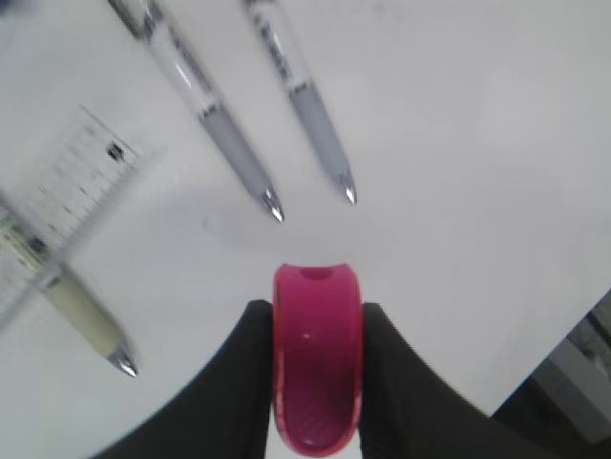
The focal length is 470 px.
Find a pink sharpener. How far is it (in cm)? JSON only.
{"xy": [317, 300], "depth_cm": 10.3}
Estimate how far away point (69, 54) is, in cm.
18.4
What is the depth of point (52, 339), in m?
0.211
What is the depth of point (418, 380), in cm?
8.3
